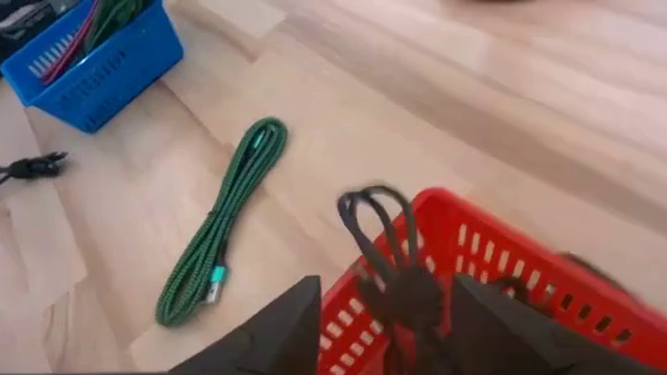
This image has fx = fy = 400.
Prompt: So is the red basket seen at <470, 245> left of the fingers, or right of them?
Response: Right, no doubt.

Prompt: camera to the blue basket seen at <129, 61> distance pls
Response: Estimated at 36.7 centimeters.

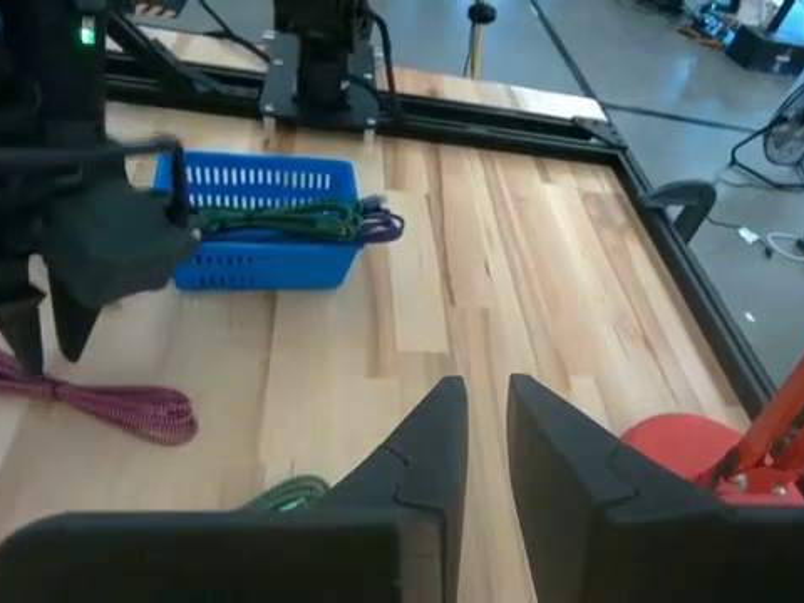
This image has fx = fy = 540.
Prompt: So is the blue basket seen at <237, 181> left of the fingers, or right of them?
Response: Left, no doubt.

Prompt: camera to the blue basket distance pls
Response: Estimated at 45.7 centimeters.

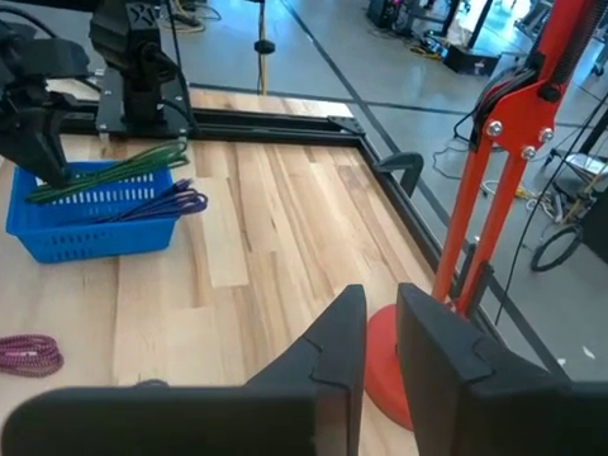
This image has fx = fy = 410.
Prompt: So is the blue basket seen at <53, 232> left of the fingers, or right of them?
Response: Left, no doubt.

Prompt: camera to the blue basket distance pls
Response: Estimated at 39.2 centimeters.

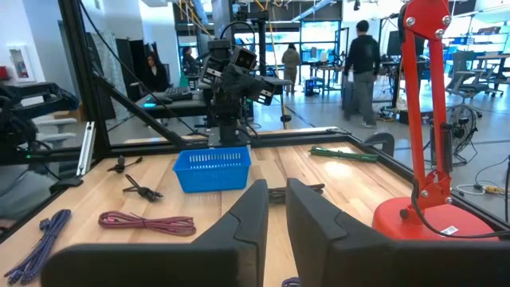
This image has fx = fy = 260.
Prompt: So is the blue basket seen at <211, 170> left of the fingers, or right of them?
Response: Left, no doubt.

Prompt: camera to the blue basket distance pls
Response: Estimated at 49.8 centimeters.

